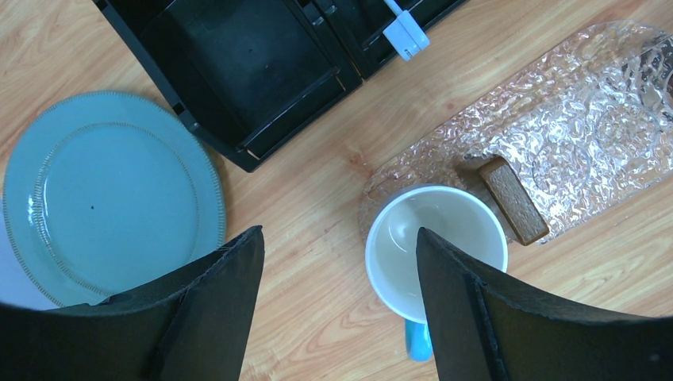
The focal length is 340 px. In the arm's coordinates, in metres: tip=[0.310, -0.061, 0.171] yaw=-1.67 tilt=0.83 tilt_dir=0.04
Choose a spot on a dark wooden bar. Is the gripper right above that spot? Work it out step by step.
Dark wooden bar: at (515, 200)
Where the gripper would land: (366, 201)
Gap right in the picture ~ 0.099 m
Gap up in the picture ~ 0.011 m
Picture right, in the arm's axes = (cos(yaw), sin(yaw)) = (cos(-1.67), sin(-1.67)) = (-0.099, -0.995)
Picture up, in the arm's axes = (-sin(yaw), cos(yaw)) = (0.995, -0.099)
Move = gap right * picture right + gap up * picture up = 0.099 * (-0.099, -0.995) + 0.011 * (0.995, -0.099) = (0.001, -0.100) m
Target = tip + move = (0.310, -0.061) + (0.001, -0.100) = (0.311, -0.161) m
Distance to move = sqrt(0.001**2 + (-0.100)**2) = 0.100 m
Lined up (within 0.02 m)? 0.100 >= 0.02, so no
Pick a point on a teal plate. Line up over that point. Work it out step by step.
Teal plate: at (103, 198)
Where the gripper would land: (366, 201)
Gap right in the picture ~ -0.254 m
Gap up in the picture ~ -0.003 m
Picture right, in the arm's axes = (cos(yaw), sin(yaw)) = (cos(-1.67), sin(-1.67)) = (-0.099, -0.995)
Picture up, in the arm's axes = (-sin(yaw), cos(yaw)) = (0.995, -0.099)
Move = gap right * picture right + gap up * picture up = -0.254 * (-0.099, -0.995) + (-0.003) * (0.995, -0.099) = (0.022, 0.253) m
Target = tip + move = (0.310, -0.061) + (0.022, 0.253) = (0.332, 0.192) m
Distance to move = sqrt(0.022**2 + 0.253**2) = 0.254 m
Lined up already (within 0.02 m)? 0.254 >= 0.02, so no
